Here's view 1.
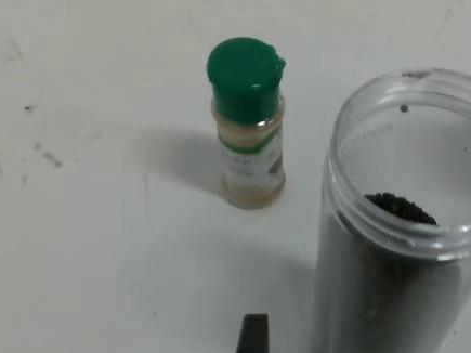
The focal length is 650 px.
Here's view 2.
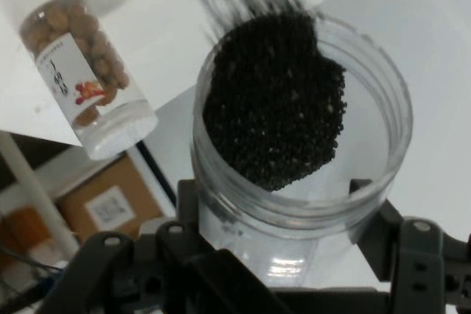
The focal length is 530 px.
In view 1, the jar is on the right.
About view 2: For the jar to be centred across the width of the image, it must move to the right.
